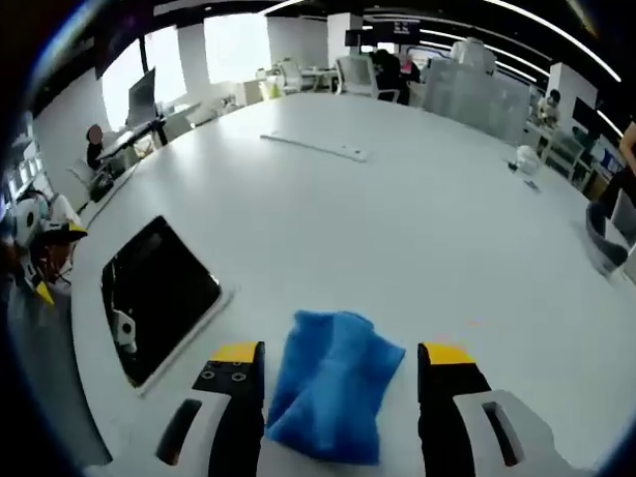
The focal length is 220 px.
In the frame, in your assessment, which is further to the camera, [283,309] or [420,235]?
[420,235]

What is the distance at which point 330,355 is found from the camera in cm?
13.5

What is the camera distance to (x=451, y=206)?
0.28 meters

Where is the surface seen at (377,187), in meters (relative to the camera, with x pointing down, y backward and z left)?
(-0.075, -0.309, -0.087)

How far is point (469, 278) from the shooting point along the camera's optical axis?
192 mm

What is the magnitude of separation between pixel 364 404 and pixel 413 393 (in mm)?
48

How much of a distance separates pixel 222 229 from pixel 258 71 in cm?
462.0

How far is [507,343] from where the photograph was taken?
13.5cm

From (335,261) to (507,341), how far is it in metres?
0.20

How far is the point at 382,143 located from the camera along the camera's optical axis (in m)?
0.43

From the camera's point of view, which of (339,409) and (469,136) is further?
(469,136)

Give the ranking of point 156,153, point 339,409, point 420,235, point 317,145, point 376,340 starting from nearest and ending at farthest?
1. point 339,409
2. point 376,340
3. point 420,235
4. point 317,145
5. point 156,153

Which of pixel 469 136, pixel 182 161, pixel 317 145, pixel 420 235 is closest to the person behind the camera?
pixel 420 235

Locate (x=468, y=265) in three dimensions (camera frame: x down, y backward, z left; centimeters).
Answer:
(2.9, -20.4, -17.0)

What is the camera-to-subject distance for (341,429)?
0.09 m

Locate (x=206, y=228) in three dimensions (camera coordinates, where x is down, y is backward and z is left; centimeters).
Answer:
(-1.5, -27.2, 15.2)

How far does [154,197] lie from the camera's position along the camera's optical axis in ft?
1.18

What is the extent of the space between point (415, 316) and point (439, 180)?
0.848 feet

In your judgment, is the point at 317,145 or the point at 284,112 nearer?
the point at 317,145

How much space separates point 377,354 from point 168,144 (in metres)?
0.93

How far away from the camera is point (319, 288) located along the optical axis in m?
0.20

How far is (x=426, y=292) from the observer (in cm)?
18.8

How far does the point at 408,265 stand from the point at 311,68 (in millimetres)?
4730
